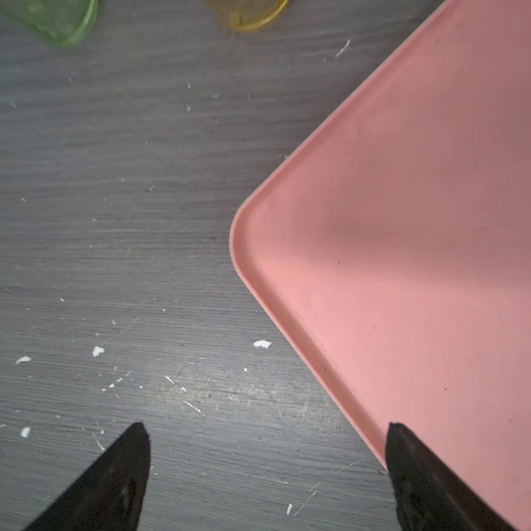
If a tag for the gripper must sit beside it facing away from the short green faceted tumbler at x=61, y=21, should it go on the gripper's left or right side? right
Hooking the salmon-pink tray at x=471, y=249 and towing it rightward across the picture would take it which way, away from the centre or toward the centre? away from the centre
